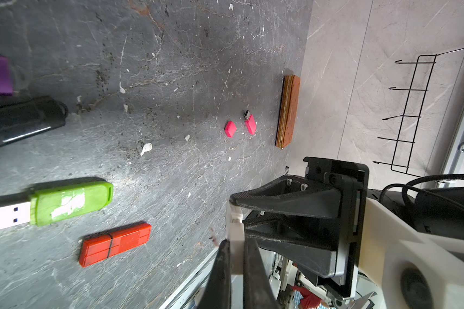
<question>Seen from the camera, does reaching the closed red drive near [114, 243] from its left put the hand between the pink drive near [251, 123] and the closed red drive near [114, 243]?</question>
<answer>no</answer>
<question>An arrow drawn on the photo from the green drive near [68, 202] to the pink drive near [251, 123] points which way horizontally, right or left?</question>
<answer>right</answer>
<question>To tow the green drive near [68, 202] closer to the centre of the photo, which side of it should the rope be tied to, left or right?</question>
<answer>right</answer>
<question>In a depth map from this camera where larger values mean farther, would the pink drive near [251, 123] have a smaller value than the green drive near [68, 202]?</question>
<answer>no</answer>
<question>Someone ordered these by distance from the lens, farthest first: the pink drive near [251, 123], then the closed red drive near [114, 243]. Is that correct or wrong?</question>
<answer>correct</answer>
